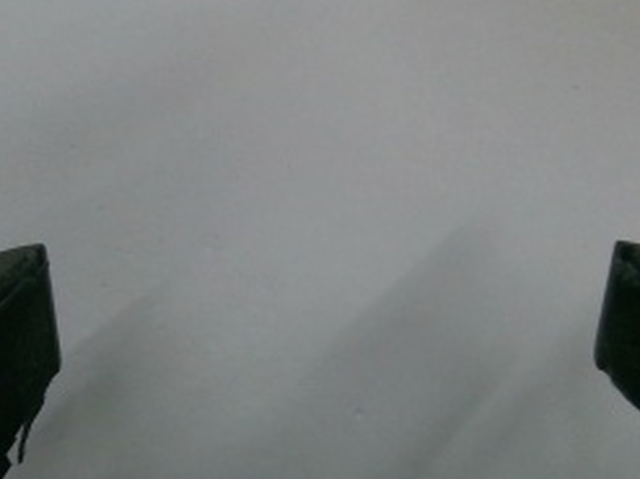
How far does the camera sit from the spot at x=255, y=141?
136 millimetres
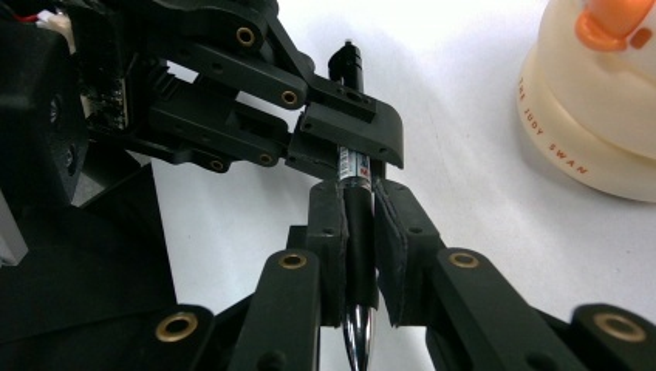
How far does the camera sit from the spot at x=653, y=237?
142 millimetres
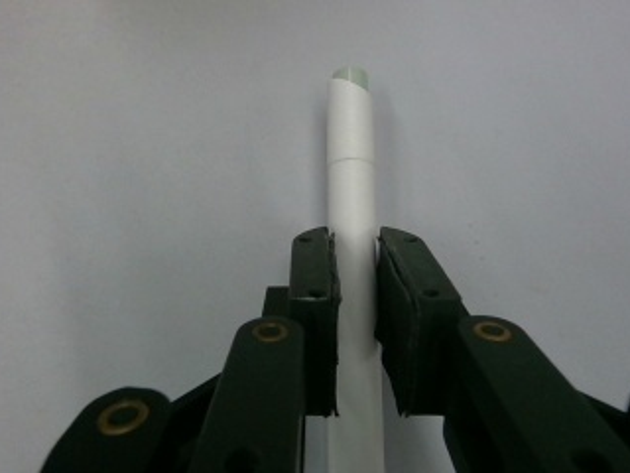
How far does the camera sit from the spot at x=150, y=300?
117 millimetres
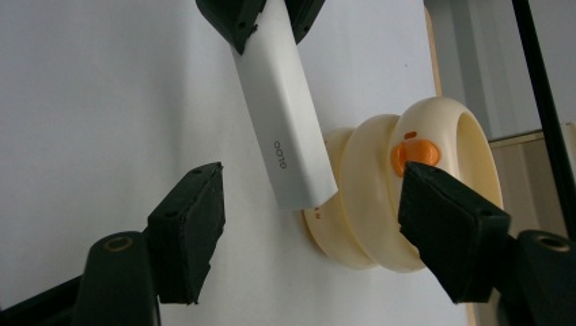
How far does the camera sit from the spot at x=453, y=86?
1393 millimetres
